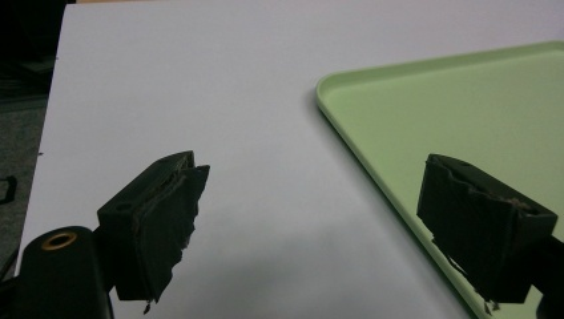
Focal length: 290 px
Input: Guess how far point column 347, row 289 is from the lens. I need it in m.
Output: Around 0.150 m.
Input: From where this photo was taken, how far away is point column 518, row 249, in m?
Output: Around 0.067 m.
Input: For this image, is point column 274, row 103 less than 0.12 m away from the camera?
Output: No.
Input: Are the camera and point column 302, row 99 separated by more than 0.14 m?
Output: Yes.
Input: Quick one: depth of point column 0, row 177, in m?
Output: Around 0.841 m.
Input: Give me the depth of point column 33, row 114. I need it in m.
Output: Around 1.010 m.
Input: From the camera, how far is point column 186, row 25, in m?
Output: Around 0.319 m.
Input: Could you tell me how far apart point column 0, row 177 and point column 302, row 99 really are, in m?
Output: Around 1.034 m.
